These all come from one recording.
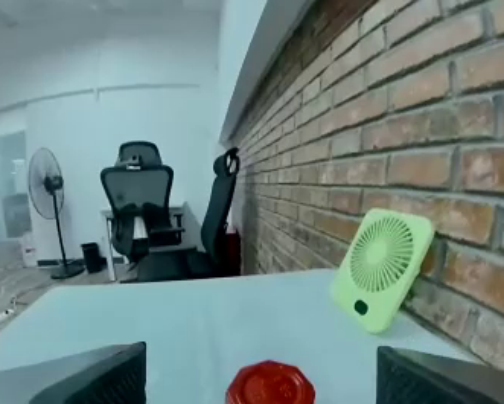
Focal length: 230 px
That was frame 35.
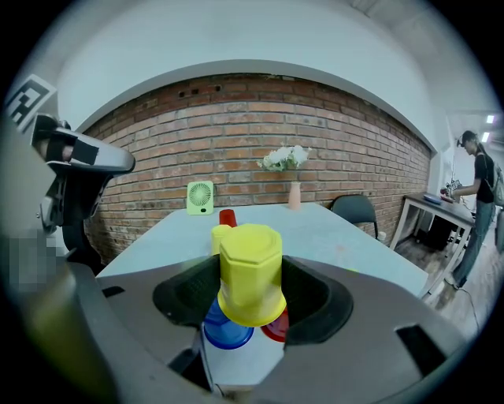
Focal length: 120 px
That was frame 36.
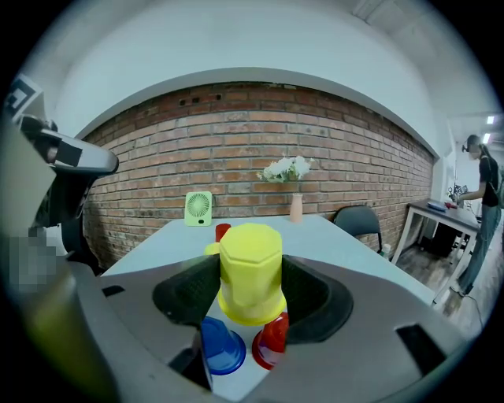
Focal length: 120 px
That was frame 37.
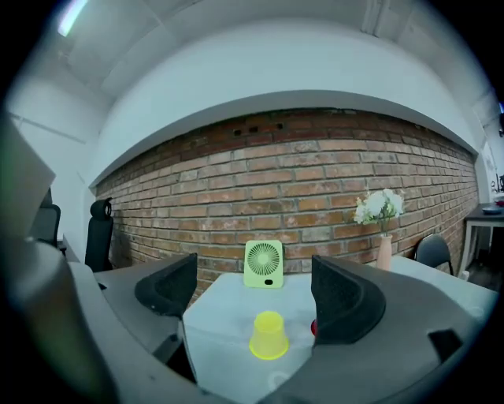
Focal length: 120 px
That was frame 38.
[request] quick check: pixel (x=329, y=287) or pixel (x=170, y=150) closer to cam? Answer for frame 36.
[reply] Pixel (x=329, y=287).
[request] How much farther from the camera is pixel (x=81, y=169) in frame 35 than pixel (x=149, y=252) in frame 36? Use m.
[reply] 2.18 m.
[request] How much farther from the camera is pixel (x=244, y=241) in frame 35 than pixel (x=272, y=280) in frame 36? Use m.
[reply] 1.63 m.
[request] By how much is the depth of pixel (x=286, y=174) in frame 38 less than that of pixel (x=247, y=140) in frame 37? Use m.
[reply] 0.08 m.
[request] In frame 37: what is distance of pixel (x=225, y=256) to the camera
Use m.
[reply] 0.08 m.
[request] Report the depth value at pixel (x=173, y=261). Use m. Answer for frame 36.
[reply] 0.25 m.
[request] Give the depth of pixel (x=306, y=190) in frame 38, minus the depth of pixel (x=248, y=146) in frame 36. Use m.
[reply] -0.13 m.
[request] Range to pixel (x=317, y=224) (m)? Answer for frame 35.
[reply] 0.57 m.
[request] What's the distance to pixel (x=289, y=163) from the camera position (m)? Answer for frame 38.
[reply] 0.44 m.
